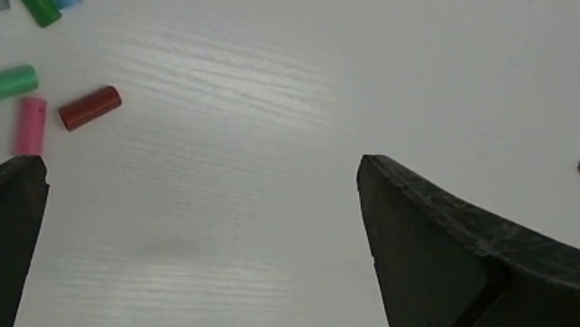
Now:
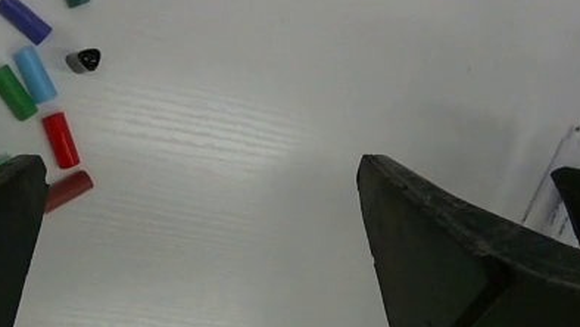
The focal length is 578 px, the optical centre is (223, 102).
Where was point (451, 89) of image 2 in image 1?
[510, 18]
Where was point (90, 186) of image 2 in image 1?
[118, 103]
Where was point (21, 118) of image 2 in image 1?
[43, 24]
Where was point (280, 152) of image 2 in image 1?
[324, 77]
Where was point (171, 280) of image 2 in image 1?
[203, 209]
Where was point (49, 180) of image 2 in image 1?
[73, 95]
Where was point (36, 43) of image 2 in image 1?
out of view
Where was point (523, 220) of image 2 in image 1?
[577, 165]
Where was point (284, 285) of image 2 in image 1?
[323, 220]
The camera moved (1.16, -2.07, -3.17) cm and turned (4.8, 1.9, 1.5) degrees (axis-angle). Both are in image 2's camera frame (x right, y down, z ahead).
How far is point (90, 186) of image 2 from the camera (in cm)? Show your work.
Match in image 1: (118, 103)
Lens distortion: small
With the camera's turn undone = (118, 103) rotated by (-4.8, -1.9, -1.5) degrees = (98, 155)
Disparity in y = 155 - 186 = -31 px
Pixels from centre = 155 - 102 = 53 px
Depth = (focal length * move down - pixels from centre * move ahead) / disparity = (578 * (-2.07) - 53 * (-3.17)) / (-31) = (-1196.46 - (-168.01)) / (-31) = -1028.45 / (-31) = 33.2 cm
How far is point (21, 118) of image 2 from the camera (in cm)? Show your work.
Match in image 1: (43, 24)
Lens distortion: small
With the camera's turn undone = (43, 24) rotated by (-4.8, -1.9, -1.5) degrees = (22, 77)
Disparity in y = 77 - 118 = -41 px
Pixels from centre = 77 - 102 = -25 px
Depth = (focal length * move down - pixels from centre * move ahead) / disparity = (578 * (-2.07) - (-25) * (-3.17)) / (-41) = (-1196.46 - 79.25) / (-41) = -1275.71 / (-41) = 31.1 cm
